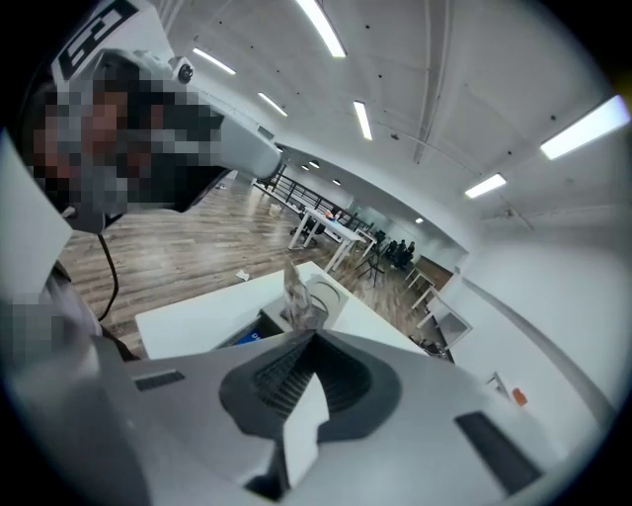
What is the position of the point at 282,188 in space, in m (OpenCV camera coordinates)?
(-1.326, -2.600, 5.328)

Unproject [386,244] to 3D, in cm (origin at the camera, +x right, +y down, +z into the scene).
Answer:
(286.6, -48.6, 586.3)

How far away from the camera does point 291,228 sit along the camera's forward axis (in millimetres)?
3408

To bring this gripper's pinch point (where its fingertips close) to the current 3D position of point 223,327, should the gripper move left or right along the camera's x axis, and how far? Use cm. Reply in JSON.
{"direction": "left", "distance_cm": 15.6}

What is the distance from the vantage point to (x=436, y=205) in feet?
10.70

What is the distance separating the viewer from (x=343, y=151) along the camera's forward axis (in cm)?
408.4

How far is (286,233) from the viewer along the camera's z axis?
2980mm

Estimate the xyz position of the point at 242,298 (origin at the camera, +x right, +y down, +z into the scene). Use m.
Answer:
(-0.162, 0.092, 0.294)

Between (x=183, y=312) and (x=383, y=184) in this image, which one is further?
(x=383, y=184)

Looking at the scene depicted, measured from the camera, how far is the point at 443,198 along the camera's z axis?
3.13 m

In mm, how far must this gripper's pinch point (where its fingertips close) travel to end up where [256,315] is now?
222

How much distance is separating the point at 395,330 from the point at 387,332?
6.4 centimetres

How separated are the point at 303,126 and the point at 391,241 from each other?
219.71 inches

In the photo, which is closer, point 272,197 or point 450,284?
point 450,284

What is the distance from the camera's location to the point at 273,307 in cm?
23.7

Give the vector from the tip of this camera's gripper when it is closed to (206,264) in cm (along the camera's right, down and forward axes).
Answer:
(-103.1, 2.3, 110.4)

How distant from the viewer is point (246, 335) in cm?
21.6

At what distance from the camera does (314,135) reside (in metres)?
4.33

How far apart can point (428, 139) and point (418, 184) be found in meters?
1.33

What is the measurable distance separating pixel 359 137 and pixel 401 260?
4.72 metres

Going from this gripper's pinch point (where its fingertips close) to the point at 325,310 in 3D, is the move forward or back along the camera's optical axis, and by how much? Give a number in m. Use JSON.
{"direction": "forward", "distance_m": 0.196}

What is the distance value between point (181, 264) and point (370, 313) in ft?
4.84

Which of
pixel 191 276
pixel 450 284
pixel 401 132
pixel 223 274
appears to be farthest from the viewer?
pixel 450 284

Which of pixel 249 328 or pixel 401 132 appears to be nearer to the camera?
pixel 249 328

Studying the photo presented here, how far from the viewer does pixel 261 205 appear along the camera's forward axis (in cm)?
372.2

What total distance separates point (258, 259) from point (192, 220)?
104.0 cm

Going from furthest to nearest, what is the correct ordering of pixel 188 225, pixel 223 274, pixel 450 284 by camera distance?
pixel 450 284 → pixel 188 225 → pixel 223 274
